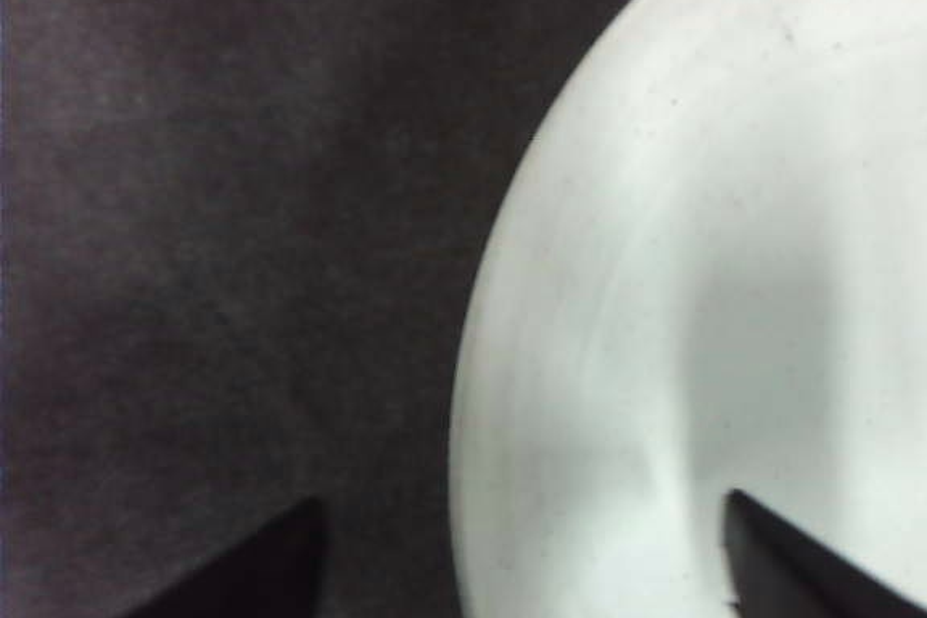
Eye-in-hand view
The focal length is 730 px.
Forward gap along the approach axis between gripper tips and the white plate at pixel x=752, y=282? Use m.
0.027 m.
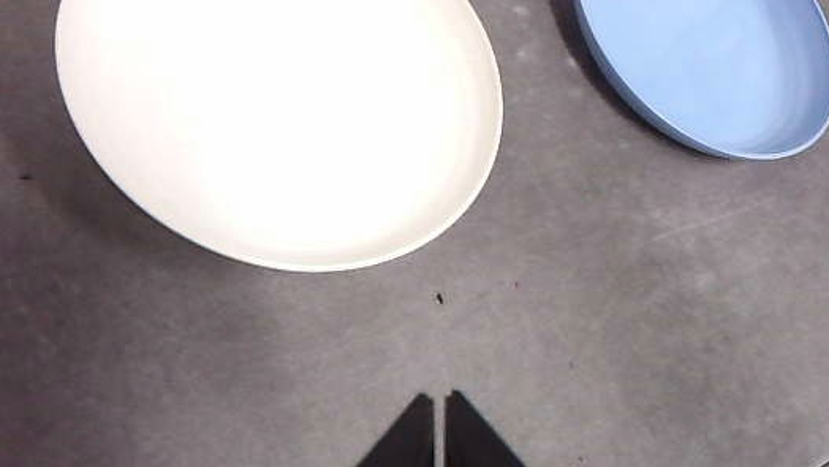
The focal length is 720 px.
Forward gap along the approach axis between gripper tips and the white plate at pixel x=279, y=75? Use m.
0.251 m.
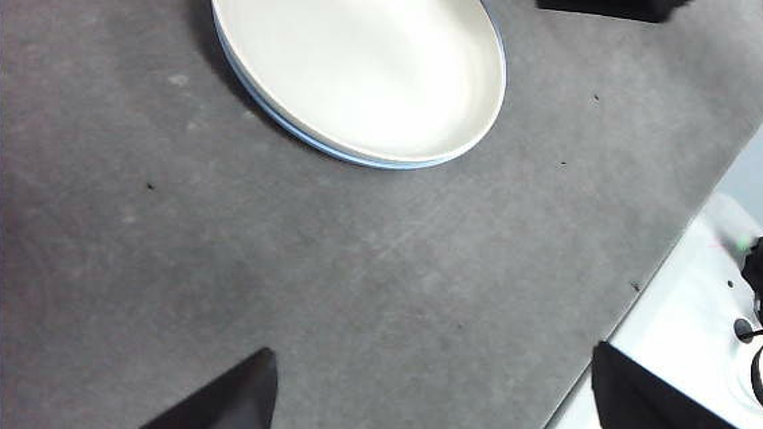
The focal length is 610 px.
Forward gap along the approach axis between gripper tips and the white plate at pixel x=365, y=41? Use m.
0.334 m.
